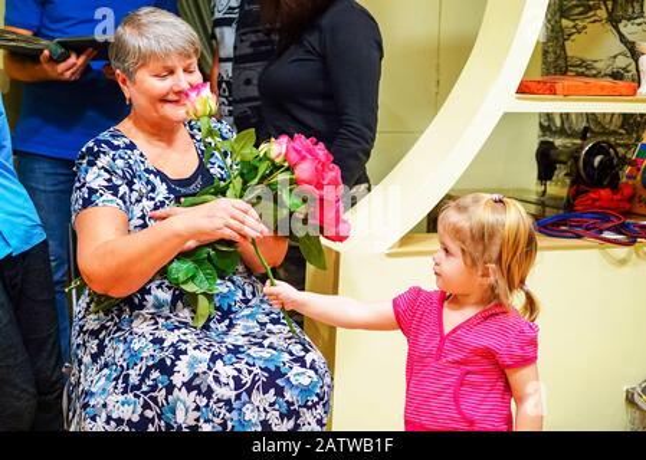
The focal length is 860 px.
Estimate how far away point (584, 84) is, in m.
2.06
